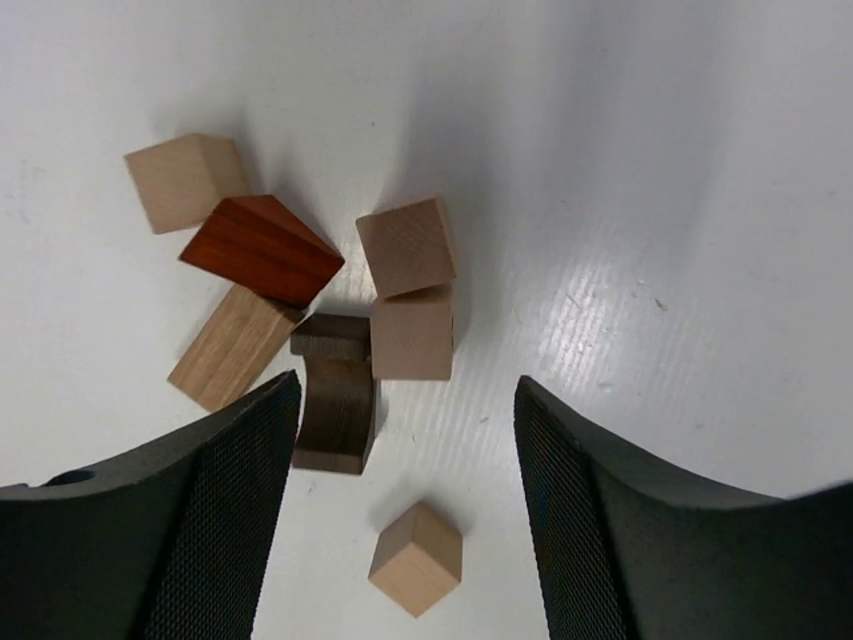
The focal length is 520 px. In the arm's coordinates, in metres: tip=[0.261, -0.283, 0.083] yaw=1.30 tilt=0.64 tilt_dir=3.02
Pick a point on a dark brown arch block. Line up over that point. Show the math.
Dark brown arch block: pixel (336, 392)
Where the gripper would land: (423, 341)
Gap right in the image ≈ -0.040 m
Gap up in the image ≈ -0.030 m
Image right, in the arm's axes = (cos(yaw), sin(yaw)) = (cos(1.30), sin(1.30)) = (0.267, 0.964)
Image up, in the arm's axes = (-sin(yaw), cos(yaw)) = (-0.964, 0.267)
Move = gap right × image right + gap up × image up = -0.040 × (0.267, 0.964) + (-0.030) × (-0.964, 0.267) = (0.018, -0.047) m
New position = tip + move = (0.261, -0.283) + (0.018, -0.047) = (0.279, -0.330) m
Distance to move = √(0.018² + (-0.047)²) = 0.050 m
Lined up before moving (within 0.02 m)? 0.050 ≥ 0.02, so no
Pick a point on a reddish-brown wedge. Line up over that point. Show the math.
Reddish-brown wedge: pixel (263, 250)
Where the gripper would land: (423, 341)
Gap right in the image ≈ -0.061 m
Gap up in the image ≈ 0.032 m
Image right, in the arm's axes = (cos(yaw), sin(yaw)) = (cos(1.30), sin(1.30)) = (0.267, 0.964)
Image up, in the arm's axes = (-sin(yaw), cos(yaw)) = (-0.964, 0.267)
Move = gap right × image right + gap up × image up = -0.061 × (0.267, 0.964) + 0.032 × (-0.964, 0.267) = (-0.047, -0.050) m
New position = tip + move = (0.261, -0.283) + (-0.047, -0.050) = (0.214, -0.333) m
Distance to move = √((-0.047)² + (-0.050)²) = 0.069 m
Lined up before moving (within 0.02 m)? 0.069 ≥ 0.02, so no
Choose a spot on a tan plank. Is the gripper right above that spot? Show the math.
Tan plank: pixel (232, 347)
Where the gripper would land: (423, 341)
Gap right in the image ≈ -0.082 m
Gap up in the image ≈ -0.010 m
Image right, in the arm's axes = (cos(yaw), sin(yaw)) = (cos(1.30), sin(1.30)) = (0.267, 0.964)
Image up, in the arm's axes = (-sin(yaw), cos(yaw)) = (-0.964, 0.267)
Move = gap right × image right + gap up × image up = -0.082 × (0.267, 0.964) + (-0.010) × (-0.964, 0.267) = (-0.012, -0.082) m
New position = tip + move = (0.261, -0.283) + (-0.012, -0.082) = (0.249, -0.365) m
Distance to move = √((-0.012)² + (-0.082)²) = 0.083 m
Lined up (within 0.02 m)? 0.083 ≥ 0.02, so no
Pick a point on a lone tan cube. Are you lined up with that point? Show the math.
Lone tan cube: pixel (416, 558)
Where the gripper would land: (423, 341)
Gap right in the image ≈ -0.003 m
Gap up in the image ≈ -0.096 m
Image right, in the arm's axes = (cos(yaw), sin(yaw)) = (cos(1.30), sin(1.30)) = (0.267, 0.964)
Image up, in the arm's axes = (-sin(yaw), cos(yaw)) = (-0.964, 0.267)
Move = gap right × image right + gap up × image up = -0.003 × (0.267, 0.964) + (-0.096) × (-0.964, 0.267) = (0.092, -0.029) m
New position = tip + move = (0.261, -0.283) + (0.092, -0.029) = (0.353, -0.312) m
Distance to move = √(0.092² + (-0.029)²) = 0.096 m
Lined up (within 0.02 m)? 0.096 ≥ 0.02, so no
